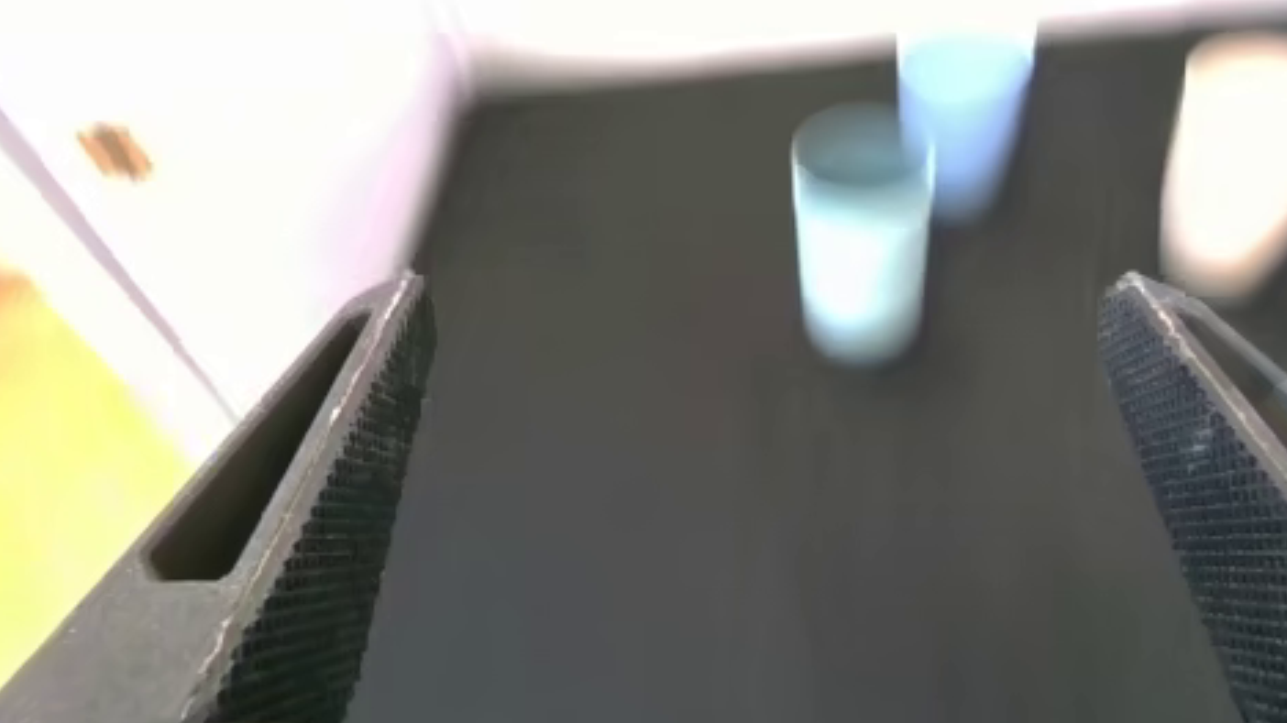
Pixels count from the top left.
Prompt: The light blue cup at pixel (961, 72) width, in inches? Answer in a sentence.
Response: I'd say 2.6 in.

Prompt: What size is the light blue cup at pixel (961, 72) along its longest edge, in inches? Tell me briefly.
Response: Looks like 4.4 in.

